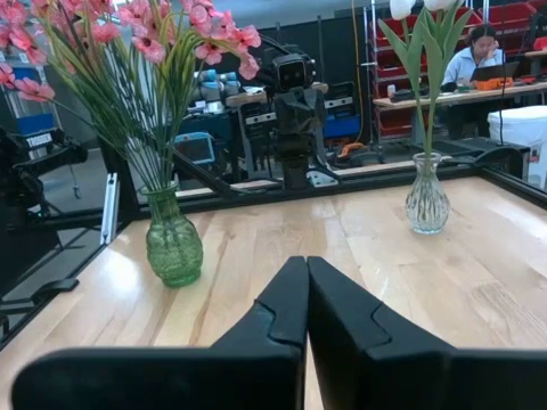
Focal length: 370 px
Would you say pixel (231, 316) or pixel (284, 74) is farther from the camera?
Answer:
pixel (284, 74)
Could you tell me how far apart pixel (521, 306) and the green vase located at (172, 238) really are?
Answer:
around 15.4 inches
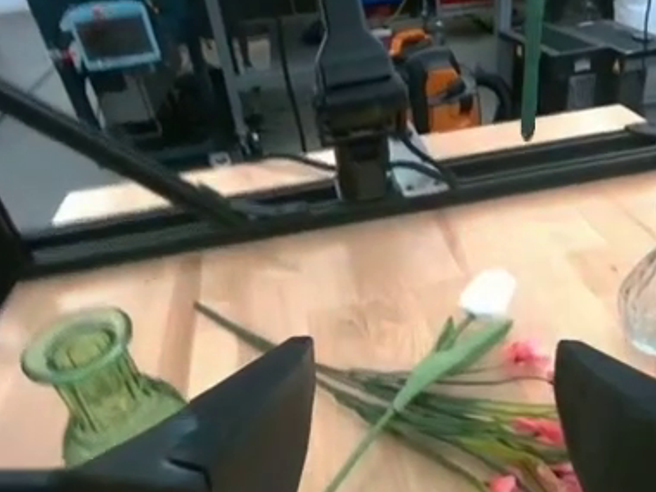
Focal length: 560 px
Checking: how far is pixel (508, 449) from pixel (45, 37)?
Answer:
around 100.2 inches
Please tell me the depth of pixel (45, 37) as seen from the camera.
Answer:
around 92.0 inches
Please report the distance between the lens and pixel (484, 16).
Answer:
around 152.1 inches
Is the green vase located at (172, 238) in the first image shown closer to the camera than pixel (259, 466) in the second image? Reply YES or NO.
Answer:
NO
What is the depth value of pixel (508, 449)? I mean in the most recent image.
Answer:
around 11.8 inches
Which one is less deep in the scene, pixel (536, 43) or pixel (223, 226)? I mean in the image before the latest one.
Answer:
pixel (223, 226)
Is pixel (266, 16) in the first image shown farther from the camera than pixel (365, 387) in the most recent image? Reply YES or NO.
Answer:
YES
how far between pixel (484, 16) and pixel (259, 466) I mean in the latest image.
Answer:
around 168.6 inches
